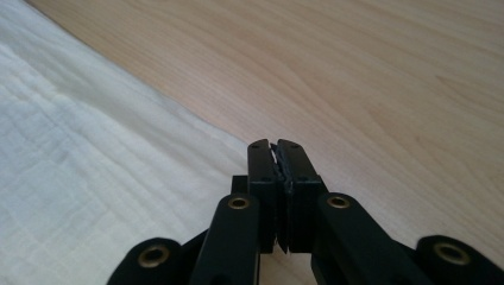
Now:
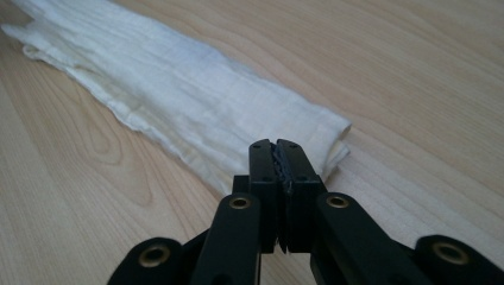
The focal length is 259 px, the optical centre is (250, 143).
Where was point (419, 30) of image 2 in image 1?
[292, 90]
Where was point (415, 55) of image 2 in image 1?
[285, 124]
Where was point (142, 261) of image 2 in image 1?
on the gripper
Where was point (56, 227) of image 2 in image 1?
out of view
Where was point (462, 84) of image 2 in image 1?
[329, 163]
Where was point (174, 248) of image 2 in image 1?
on the gripper
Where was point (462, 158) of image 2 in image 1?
hidden
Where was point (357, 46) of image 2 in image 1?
[222, 114]
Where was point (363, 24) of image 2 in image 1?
[233, 82]
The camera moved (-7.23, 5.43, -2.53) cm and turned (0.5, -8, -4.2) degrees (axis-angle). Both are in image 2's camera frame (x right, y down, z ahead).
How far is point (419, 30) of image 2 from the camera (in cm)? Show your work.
Match in image 1: (292, 90)
Lens distortion: small
Without the rotation = (292, 90) rotated by (-0.5, 8, 4.2) degrees = (334, 95)
Disparity in x = 334 − 419 = -85 px
Pixels from centre = 334 − 250 = 84 px
Depth = (focal length × move right − pixels from centre × move ahead) / disparity = (259 × (-7.23) − 84 × (-2.53)) / (-85) = (-1872.57 − (-212.52)) / (-85) = -1660.05 / (-85) = 19.5 cm
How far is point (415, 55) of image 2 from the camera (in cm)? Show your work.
Match in image 1: (285, 124)
Lens distortion: small
Without the rotation = (285, 124) rotated by (-0.5, 8, 4.2) degrees = (324, 130)
Disparity in x = 324 − 415 = -91 px
Pixels from centre = 324 − 250 = 74 px
Depth = (focal length × move right − pixels from centre × move ahead) / disparity = (259 × (-7.23) − 74 × (-2.53)) / (-91) = (-1872.57 − (-187.22)) / (-91) = -1685.35 / (-91) = 18.5 cm
